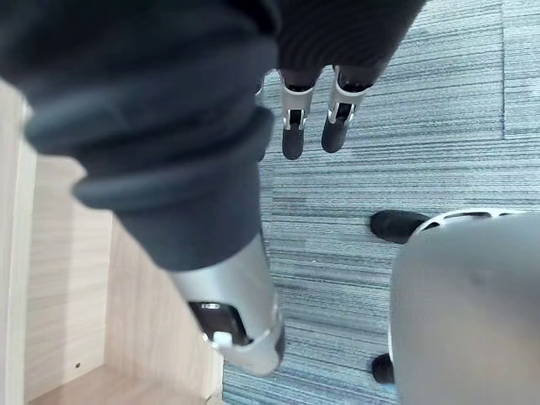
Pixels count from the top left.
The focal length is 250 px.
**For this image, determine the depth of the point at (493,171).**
49.4cm.

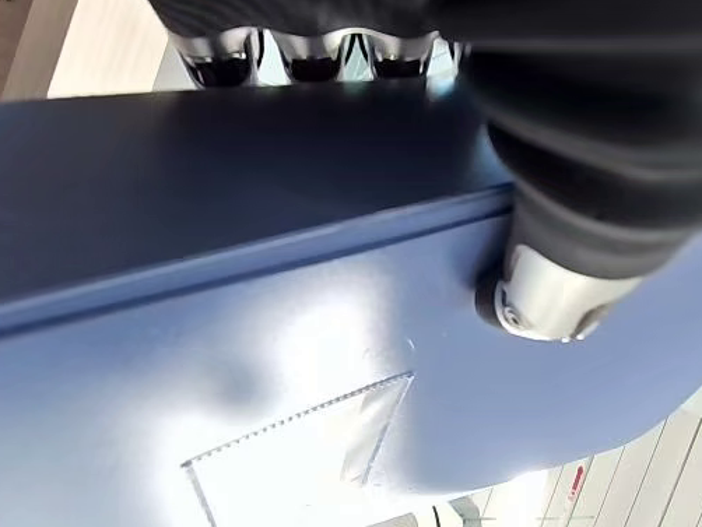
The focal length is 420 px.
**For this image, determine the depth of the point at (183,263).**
6.5cm.

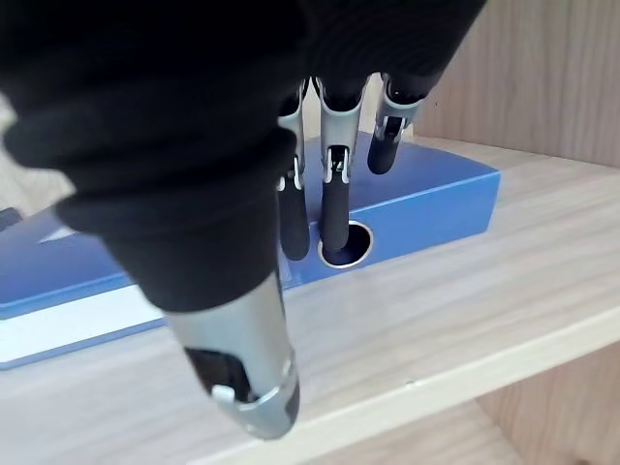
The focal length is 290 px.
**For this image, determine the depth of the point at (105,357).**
15.9cm.

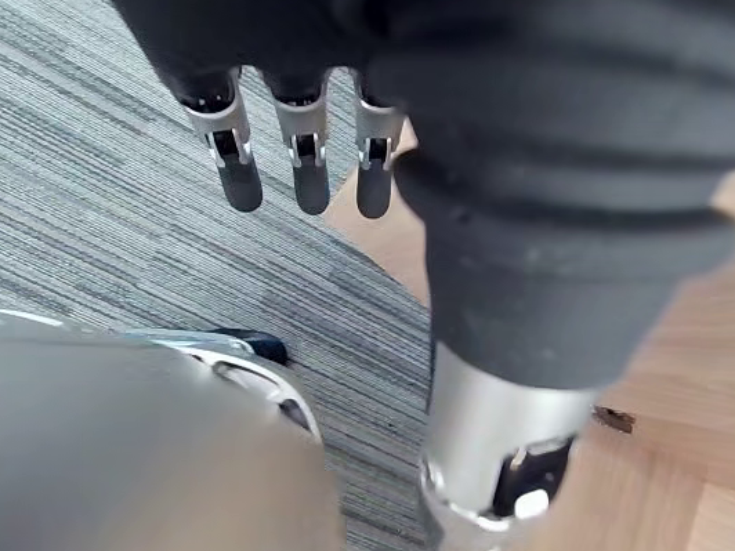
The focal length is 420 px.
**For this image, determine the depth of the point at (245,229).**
60.6cm.

